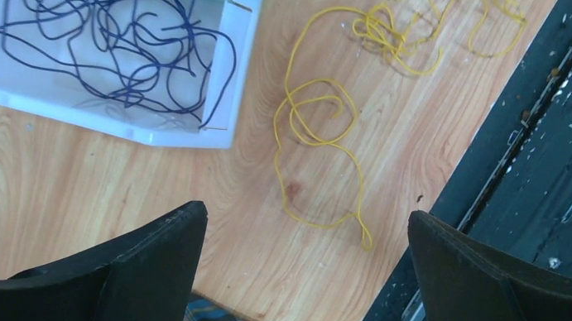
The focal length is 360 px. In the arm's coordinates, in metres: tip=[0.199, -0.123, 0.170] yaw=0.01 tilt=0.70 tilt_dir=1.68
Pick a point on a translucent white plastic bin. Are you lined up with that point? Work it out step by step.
Translucent white plastic bin: pixel (44, 93)
Spot straight below the gripper: (325, 157)
Error right in the picture ~ -0.199 m
Error up in the picture ~ 0.050 m
Picture right, in the arm's axes = (cos(yaw), sin(yaw)) = (cos(0.01), sin(0.01)) = (1.000, 0.010)
Picture up, in the arm's axes = (-sin(yaw), cos(yaw)) = (-0.010, 1.000)
Move = error right * picture right + error up * picture up = -0.199 * (1.000, 0.010) + 0.050 * (-0.010, 1.000) = (-0.200, 0.048) m
New position = tip + move = (0.199, -0.123) + (-0.200, 0.048) = (-0.001, -0.075) m
Distance to move = sqrt((-0.200)**2 + 0.048**2) = 0.206 m
Lined up (within 0.02 m)? 0.206 >= 0.02, so no
